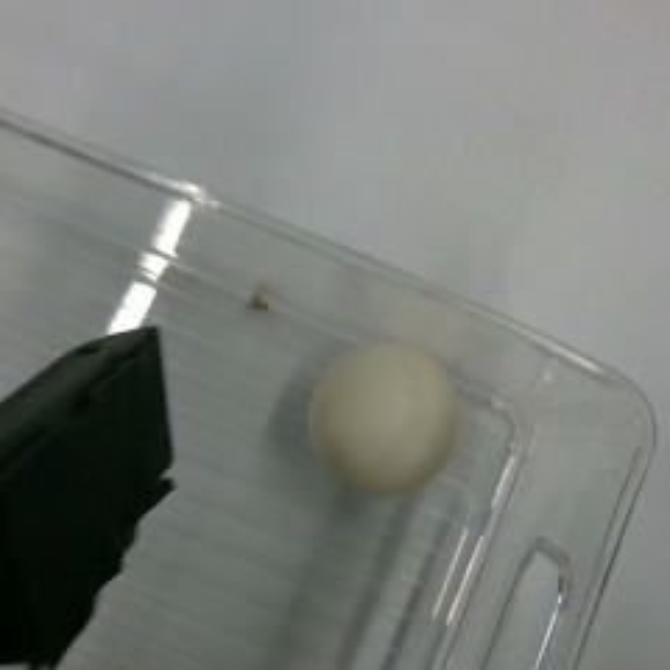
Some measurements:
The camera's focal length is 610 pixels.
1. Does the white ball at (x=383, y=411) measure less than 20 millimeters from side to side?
Nope.
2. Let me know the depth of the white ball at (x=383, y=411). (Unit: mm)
155 millimeters.
